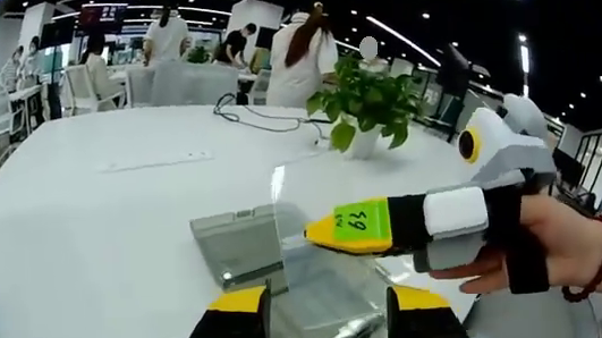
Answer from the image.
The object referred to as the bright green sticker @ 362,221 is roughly 0.028 metres long.
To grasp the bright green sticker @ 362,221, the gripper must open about 0.019 metres.
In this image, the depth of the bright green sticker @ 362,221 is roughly 0.117 metres.
